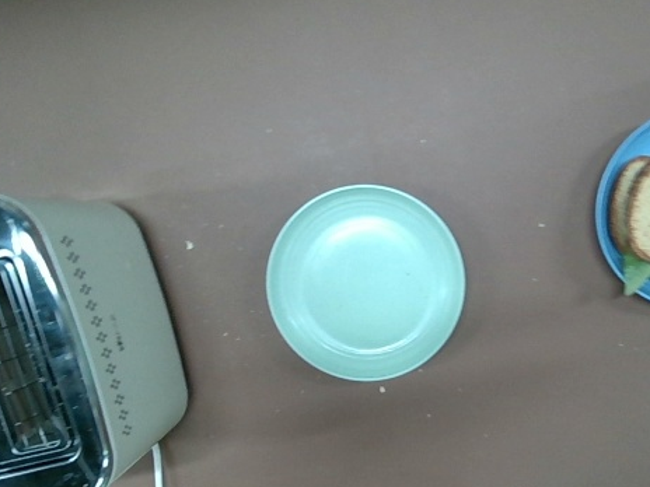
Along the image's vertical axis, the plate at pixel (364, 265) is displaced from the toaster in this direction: up.
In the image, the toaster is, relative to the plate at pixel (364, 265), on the left.
